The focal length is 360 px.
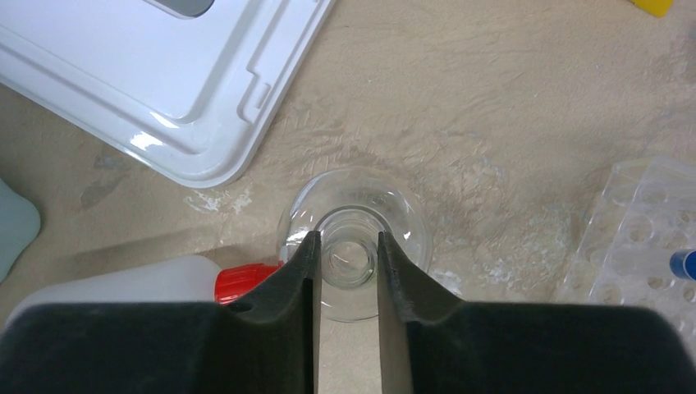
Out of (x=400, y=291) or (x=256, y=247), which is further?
(x=256, y=247)

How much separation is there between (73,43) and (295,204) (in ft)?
0.58

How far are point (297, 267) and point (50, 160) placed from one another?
0.24m

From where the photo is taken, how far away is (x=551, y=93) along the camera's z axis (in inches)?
8.49

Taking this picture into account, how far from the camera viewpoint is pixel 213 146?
217 mm

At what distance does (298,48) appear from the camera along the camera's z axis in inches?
8.53

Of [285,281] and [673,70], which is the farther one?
[673,70]

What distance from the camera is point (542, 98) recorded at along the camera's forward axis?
8.50 inches

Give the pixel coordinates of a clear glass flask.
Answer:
(410, 222)

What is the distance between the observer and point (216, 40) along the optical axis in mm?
217

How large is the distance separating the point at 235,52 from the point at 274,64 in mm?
26

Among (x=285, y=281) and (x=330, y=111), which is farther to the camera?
(x=330, y=111)

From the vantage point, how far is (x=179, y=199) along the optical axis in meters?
0.23

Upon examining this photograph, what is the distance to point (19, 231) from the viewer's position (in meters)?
0.22

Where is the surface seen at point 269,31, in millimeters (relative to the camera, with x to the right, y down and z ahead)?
(-52, -104, 215)

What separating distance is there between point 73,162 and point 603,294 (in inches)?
13.73

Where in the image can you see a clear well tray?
(640, 238)

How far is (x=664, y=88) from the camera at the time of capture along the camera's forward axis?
21.1 centimetres

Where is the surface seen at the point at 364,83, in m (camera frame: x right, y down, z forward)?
(0.006, -0.075, 0.224)
